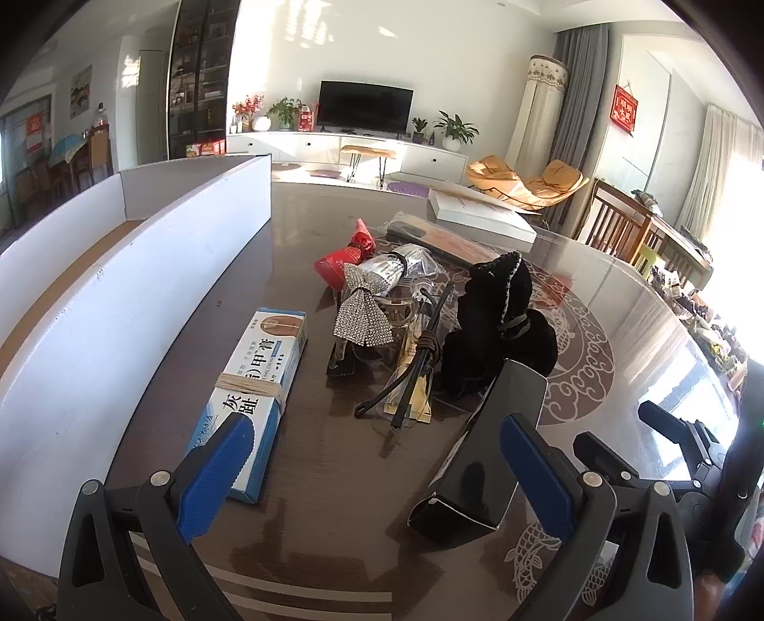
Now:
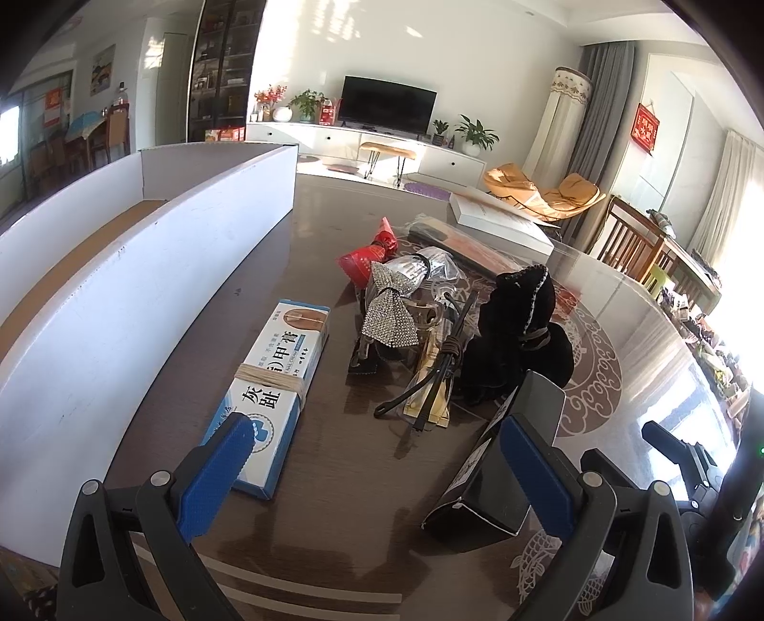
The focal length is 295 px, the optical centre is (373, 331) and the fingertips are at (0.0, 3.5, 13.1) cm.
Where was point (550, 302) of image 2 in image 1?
[527, 288]
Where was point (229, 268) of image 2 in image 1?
[210, 281]
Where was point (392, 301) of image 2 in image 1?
[364, 300]
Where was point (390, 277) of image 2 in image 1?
[363, 277]
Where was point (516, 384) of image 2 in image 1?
[495, 374]
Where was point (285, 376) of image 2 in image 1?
[263, 382]
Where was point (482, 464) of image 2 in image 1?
[459, 457]
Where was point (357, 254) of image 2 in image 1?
[333, 258]
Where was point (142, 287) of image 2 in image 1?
[124, 305]
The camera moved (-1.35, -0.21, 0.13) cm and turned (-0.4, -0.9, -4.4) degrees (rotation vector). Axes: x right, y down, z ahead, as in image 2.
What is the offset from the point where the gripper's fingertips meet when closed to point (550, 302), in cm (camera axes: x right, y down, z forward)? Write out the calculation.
Match in image 1: (527, 288)
Lens distortion: too large to triangulate
Estimated depth ~ 18.8 cm
Right of the camera ~ 13.0 cm
Down from the camera ~ -2.2 cm
From the fingertips = (right, down, depth) - fingertips = (13.0, -2.2, 18.8) - (0.0, 3.5, 13.1) = (13.0, -5.7, 5.7) cm
If I closed now, would that point be between the fingertips? no
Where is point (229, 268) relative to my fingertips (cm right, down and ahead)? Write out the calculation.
Match in image 1: (210, 281)
Lens distortion: too large to triangulate
Estimated depth ~ 26.3 cm
Right of the camera ~ -14.3 cm
Down from the camera ~ -6.3 cm
From the fingertips = (right, down, depth) - fingertips = (-14.3, -6.3, 26.3) - (0.0, 3.5, 13.1) = (-14.3, -9.8, 13.2) cm
If I closed now, would that point be between the fingertips? no
